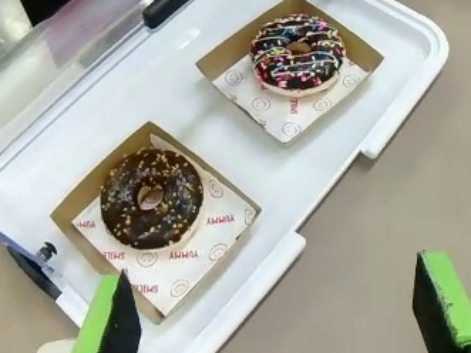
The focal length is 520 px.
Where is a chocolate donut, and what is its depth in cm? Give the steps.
Position in the image: (144, 219)
Opposite edges: (152, 148), (152, 248)
Size in the image = 248 - 148 = 100 px
True size ~ 9.0 cm
Distance = focal length * true size / size in the image = 520 * 9.0 / 100 = 46.8 cm
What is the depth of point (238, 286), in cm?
41.7
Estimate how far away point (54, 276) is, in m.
0.406
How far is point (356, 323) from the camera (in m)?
0.404
